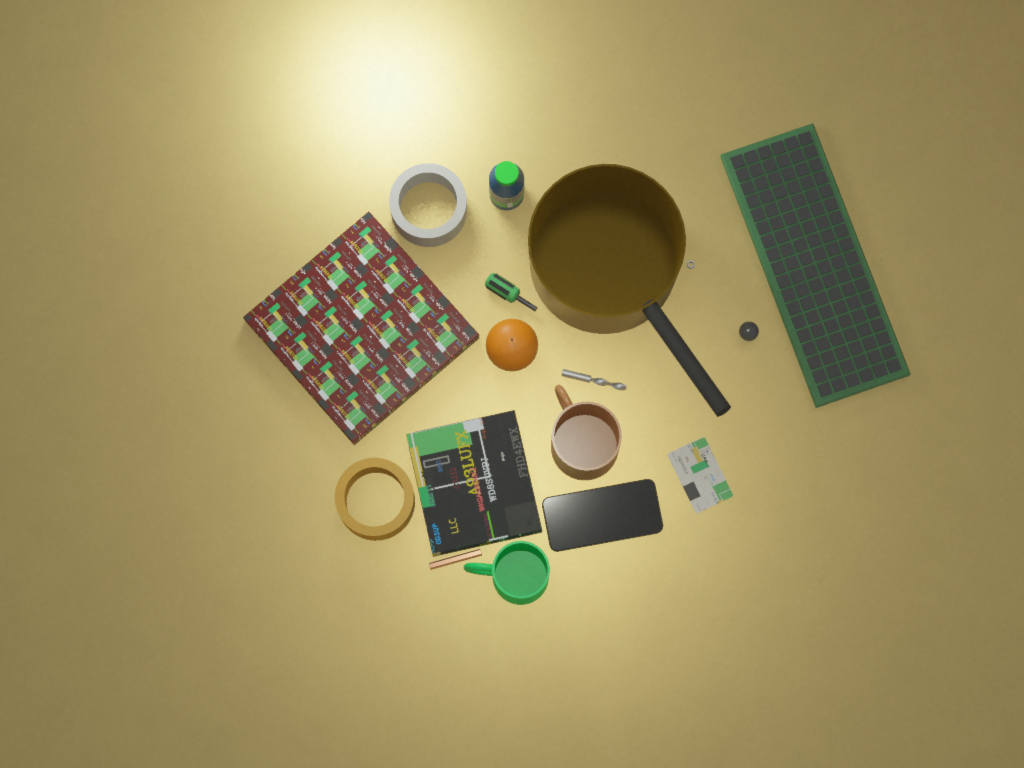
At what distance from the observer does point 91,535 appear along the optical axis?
122.57 inches

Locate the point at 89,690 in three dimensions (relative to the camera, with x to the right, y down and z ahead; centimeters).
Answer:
(-53.5, 38.8, 307.6)

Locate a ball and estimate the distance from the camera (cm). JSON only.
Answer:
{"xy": [748, 331], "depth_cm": 313.8}

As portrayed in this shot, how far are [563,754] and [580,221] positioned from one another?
692mm

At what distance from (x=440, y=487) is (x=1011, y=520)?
73.3 centimetres

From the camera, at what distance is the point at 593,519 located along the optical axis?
10.199 feet

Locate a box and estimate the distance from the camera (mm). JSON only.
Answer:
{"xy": [361, 327], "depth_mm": 3139}

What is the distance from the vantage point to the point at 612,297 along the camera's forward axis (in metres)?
3.168

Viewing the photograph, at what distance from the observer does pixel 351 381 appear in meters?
3.126

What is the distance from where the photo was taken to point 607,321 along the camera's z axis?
10.099 feet

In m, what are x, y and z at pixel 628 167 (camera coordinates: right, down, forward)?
(0.148, -0.275, 3.087)

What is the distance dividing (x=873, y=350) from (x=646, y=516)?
14.41 inches

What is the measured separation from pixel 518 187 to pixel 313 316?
0.313m

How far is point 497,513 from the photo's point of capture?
3.089m

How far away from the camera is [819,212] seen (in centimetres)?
317.7

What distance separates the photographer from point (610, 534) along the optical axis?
122.25 inches
